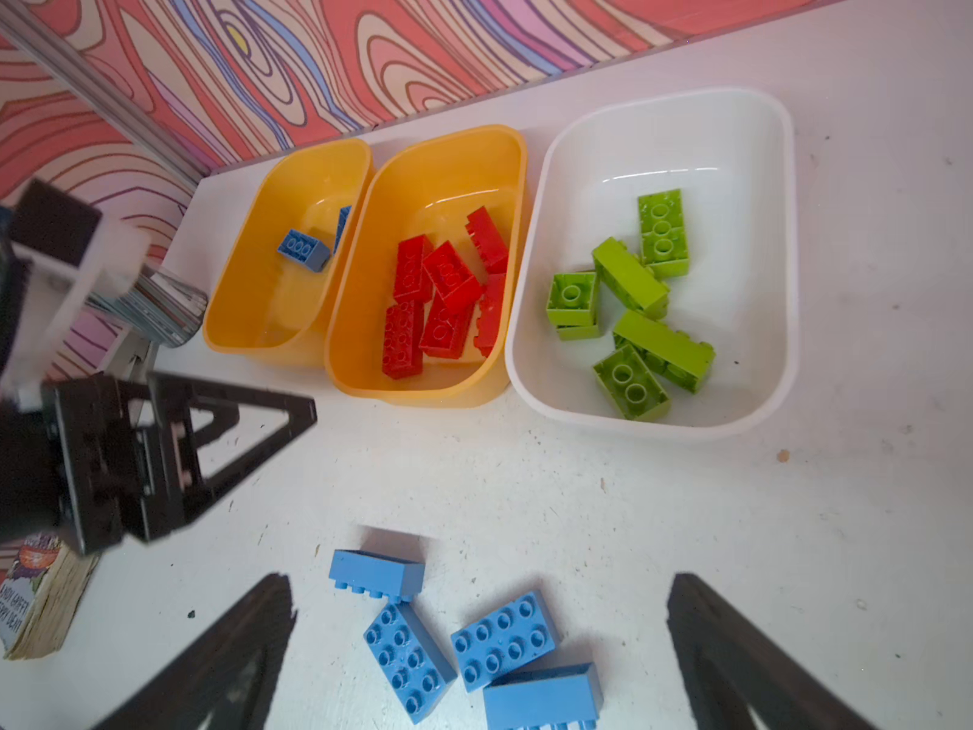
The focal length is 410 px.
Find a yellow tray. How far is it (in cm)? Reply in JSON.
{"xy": [463, 171], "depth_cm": 41.4}
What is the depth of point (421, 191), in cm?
43.6
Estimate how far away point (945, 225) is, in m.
0.267
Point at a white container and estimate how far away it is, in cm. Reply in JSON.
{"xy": [706, 143], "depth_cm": 32.5}
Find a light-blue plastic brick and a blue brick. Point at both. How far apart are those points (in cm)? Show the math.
Light-blue plastic brick: pixel (362, 571), depth ≈ 29.8 cm
Blue brick: pixel (512, 637), depth ≈ 25.7 cm
Gap across the image ≈ 10.7 cm
Depth gap = 29.8 - 25.7 = 4.1 cm
Straight-line distance = √(gap across the image² + depth gap²) = √(10.7² + 4.1²) = 11.5 cm
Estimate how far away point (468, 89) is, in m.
0.527
